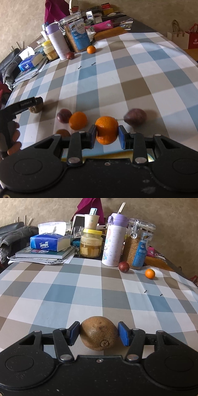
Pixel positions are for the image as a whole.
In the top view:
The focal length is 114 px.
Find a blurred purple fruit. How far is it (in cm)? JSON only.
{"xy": [134, 117], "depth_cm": 19.5}
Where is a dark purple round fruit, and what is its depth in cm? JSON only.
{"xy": [64, 115], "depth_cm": 24.1}
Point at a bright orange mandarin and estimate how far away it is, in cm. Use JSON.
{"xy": [106, 132], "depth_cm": 13.1}
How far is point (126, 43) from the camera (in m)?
0.426
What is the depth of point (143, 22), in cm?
129.5
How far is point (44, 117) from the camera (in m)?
0.293
